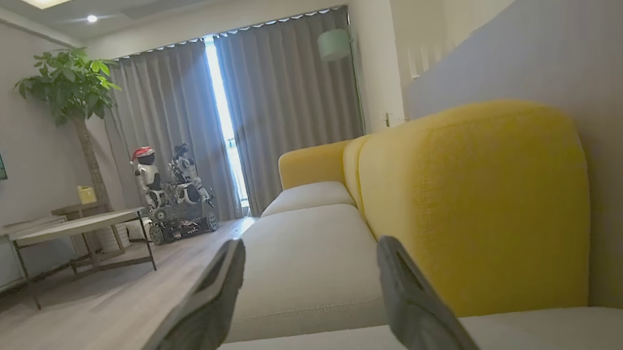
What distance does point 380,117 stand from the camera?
265.6cm

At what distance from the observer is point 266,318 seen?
64.7 centimetres

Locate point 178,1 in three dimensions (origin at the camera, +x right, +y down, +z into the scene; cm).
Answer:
(-137.4, -178.3, 361.9)

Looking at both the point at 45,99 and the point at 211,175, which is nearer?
the point at 45,99

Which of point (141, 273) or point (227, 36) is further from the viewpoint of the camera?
point (227, 36)

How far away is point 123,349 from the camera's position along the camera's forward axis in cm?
123.6

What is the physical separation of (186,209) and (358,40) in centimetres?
239.7

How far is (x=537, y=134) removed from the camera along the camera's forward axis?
55.3 cm

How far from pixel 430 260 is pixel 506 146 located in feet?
0.76

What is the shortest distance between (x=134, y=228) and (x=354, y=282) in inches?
137.04

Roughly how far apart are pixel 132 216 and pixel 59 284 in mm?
875

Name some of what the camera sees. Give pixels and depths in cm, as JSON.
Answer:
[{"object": "low table", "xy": [78, 229], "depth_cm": 200.9}]

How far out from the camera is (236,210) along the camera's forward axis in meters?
3.97

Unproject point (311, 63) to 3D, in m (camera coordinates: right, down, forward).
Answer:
(0.003, -1.218, 3.848)

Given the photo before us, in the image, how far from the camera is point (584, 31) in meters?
0.57

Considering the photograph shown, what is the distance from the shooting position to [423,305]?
7.3 cm

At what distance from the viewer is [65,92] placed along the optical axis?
3088 millimetres

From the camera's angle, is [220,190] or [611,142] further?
[220,190]
